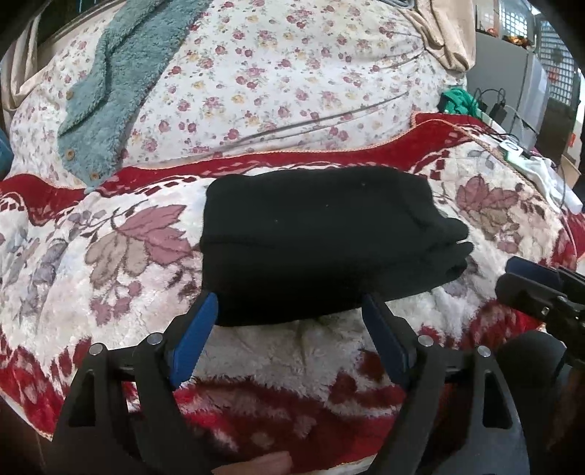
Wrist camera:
**how much behind the black pants at (314, 238) is the spot at pixel (132, 130)
In inches, please. Format: JSON**
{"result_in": 8.4}

**Tell me if the spot at pixel (151, 139) is beyond 8 inches from the camera. Format: JSON**
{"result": true}

**How far does the flowered sheet at (278, 83) lie from the point of view of this shot? In inches, please. Format: JSON**
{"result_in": 16.3}

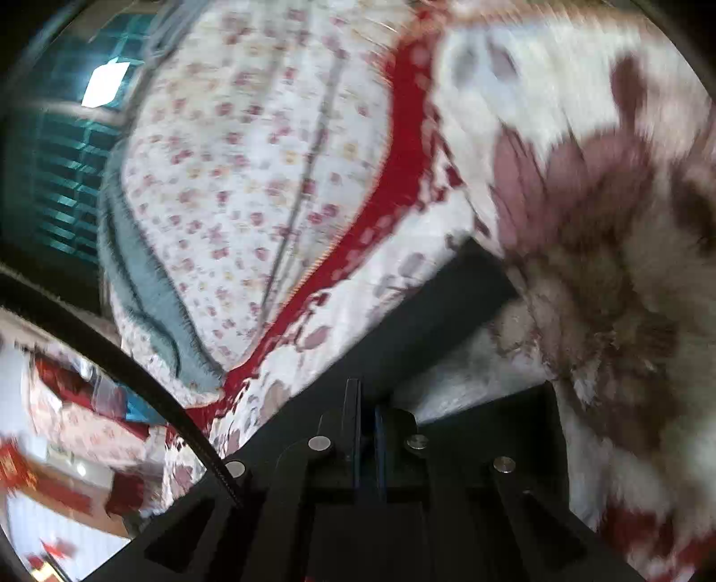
**Tell me if the spot at pixel (359, 117) is beyond 20 inches from the camera. Format: JSON**
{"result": false}

**How far does the spot at pixel (519, 334) lie from the point of view of this shot? In inches, please. Format: JSON**
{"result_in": 5.1}

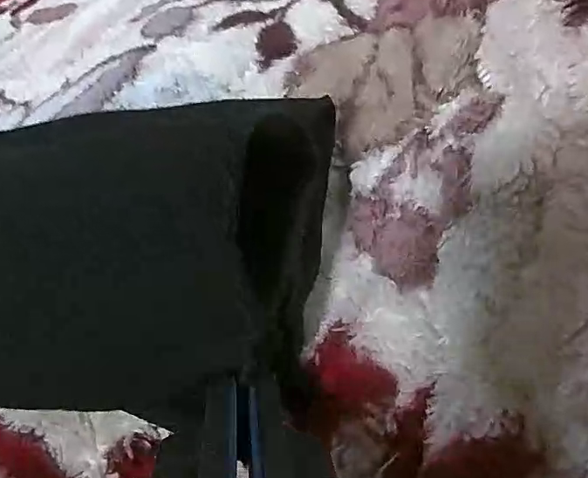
**Tell me if the spot at pixel (563, 237) is beyond 6.9 inches from the camera. Format: JSON**
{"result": false}

**How far does the black pants at (16, 262) lie from the point of view of this shot? In inches, please. Format: JSON**
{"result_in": 5.4}

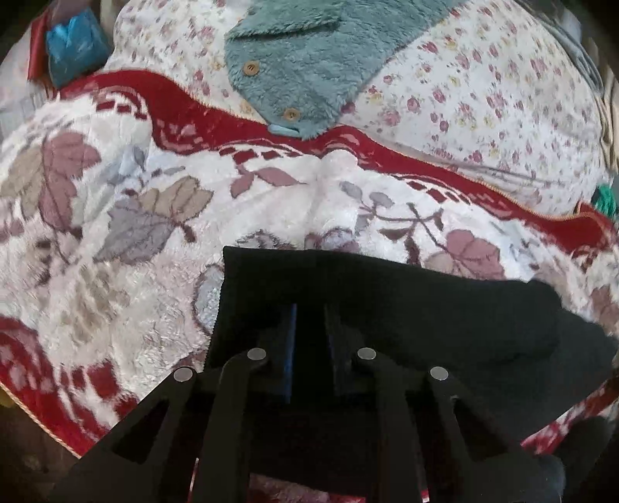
**Tell me if the spot at pixel (277, 76) is beyond 6 inches from the camera. Format: JSON**
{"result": true}

**How far does the black pants at (406, 309) lie from the point of view of this shot? In inches, please. Format: JSON**
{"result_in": 5.3}

